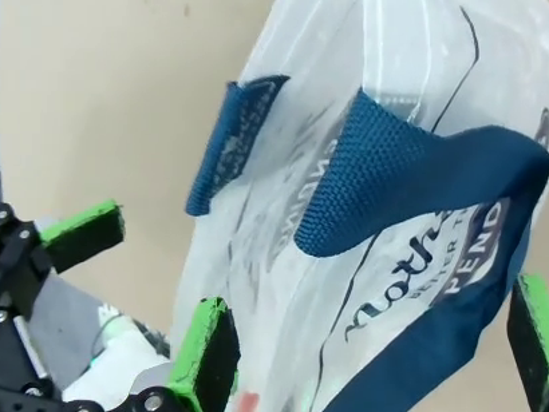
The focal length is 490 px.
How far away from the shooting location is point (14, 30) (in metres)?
0.565

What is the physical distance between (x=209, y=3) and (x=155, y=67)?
0.301 ft

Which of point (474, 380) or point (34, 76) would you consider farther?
point (34, 76)

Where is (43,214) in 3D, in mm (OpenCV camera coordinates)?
(-338, 15, 656)

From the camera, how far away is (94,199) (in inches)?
23.06

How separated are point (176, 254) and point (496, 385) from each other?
373 mm

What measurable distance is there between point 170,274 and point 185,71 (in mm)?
241

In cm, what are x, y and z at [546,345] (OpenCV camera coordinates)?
(6.3, 3.4, 9.8)

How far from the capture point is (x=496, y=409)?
431mm

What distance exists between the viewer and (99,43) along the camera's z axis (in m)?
0.497

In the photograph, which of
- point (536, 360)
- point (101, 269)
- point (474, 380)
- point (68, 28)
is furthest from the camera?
point (101, 269)

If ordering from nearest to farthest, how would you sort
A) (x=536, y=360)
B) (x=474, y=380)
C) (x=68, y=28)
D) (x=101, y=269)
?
(x=536, y=360) → (x=474, y=380) → (x=68, y=28) → (x=101, y=269)

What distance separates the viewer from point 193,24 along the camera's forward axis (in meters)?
0.434

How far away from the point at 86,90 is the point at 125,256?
20.9cm

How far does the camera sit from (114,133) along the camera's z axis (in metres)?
0.530

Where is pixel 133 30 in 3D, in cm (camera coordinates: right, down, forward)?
(-15.0, -18.1, 47.0)

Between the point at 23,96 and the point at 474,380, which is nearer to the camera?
the point at 474,380

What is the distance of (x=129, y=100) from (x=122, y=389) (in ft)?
1.631

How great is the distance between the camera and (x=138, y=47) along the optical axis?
47.4 centimetres

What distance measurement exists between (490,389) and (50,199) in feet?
1.962

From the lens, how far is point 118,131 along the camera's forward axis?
1.725ft

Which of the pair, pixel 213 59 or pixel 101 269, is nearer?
pixel 213 59

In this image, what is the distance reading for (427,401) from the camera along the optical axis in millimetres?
464
